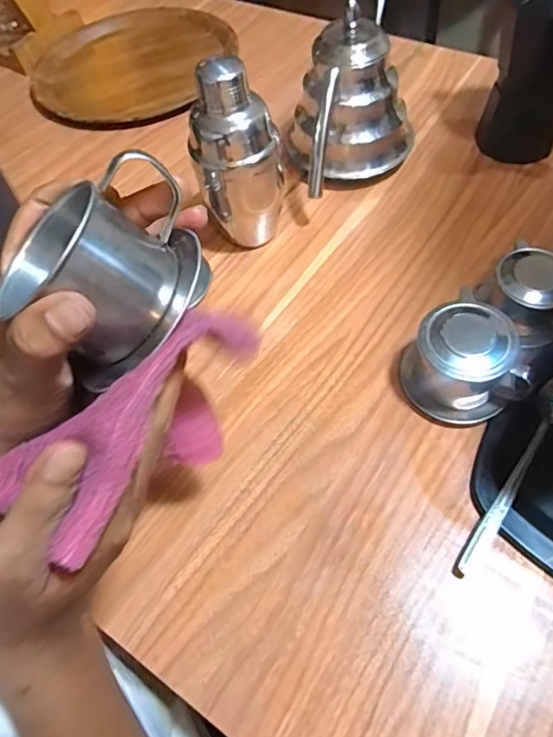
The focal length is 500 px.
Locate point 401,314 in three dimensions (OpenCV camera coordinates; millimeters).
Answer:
(118, -52, 461)

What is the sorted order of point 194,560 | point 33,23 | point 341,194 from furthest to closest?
1. point 33,23
2. point 341,194
3. point 194,560

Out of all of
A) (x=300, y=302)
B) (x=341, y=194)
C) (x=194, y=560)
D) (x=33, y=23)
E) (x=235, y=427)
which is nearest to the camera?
(x=194, y=560)

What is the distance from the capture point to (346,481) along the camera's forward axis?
0.39m

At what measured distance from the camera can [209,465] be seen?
1.330 ft

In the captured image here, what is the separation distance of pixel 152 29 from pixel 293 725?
2.975 feet

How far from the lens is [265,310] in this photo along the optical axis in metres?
0.48

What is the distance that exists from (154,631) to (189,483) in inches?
4.12

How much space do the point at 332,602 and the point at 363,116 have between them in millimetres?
450

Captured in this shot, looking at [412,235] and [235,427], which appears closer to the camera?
[235,427]

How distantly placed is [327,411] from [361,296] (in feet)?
0.42

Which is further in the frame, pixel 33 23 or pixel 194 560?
pixel 33 23

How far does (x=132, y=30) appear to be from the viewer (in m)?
0.79

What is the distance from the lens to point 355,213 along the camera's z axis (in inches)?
21.18

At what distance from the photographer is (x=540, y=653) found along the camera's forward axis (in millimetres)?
309

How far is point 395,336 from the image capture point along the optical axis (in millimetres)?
449

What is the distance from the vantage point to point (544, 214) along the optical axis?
505 mm

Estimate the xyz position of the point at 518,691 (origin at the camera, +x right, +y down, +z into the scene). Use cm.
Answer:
(15.0, 20.0, 30.0)

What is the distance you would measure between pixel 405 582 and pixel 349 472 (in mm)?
88

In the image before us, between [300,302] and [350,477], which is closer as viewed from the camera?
[350,477]

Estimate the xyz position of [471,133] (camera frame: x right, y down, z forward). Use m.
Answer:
(0.235, -0.282, 0.584)

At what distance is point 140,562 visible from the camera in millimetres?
371

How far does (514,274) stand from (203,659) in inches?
14.65
